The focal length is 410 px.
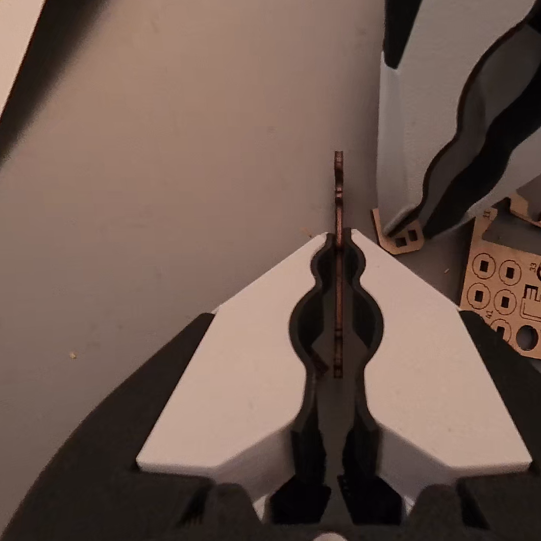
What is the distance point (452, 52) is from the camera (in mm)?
92

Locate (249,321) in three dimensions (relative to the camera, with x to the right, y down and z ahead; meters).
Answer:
(-0.003, 0.012, 0.096)

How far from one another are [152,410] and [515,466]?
0.203ft

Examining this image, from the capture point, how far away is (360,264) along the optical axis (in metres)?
0.113

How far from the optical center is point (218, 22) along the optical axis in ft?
0.517

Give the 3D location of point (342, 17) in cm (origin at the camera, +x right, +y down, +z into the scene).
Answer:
(3.0, -10.0, 16.0)

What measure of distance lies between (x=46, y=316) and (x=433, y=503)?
5.28 inches

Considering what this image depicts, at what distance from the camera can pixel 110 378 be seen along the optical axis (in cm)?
14.9

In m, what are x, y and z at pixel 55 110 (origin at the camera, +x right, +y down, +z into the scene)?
(-0.068, -0.053, 0.154)

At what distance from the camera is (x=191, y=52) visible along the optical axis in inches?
6.17

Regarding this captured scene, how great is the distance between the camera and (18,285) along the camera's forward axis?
150 mm

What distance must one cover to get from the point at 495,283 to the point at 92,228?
0.149 m

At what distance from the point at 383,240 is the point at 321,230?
0.080 feet

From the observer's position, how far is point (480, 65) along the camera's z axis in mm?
95

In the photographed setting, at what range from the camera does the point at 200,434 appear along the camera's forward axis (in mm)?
72

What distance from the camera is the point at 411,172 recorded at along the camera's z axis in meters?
0.118
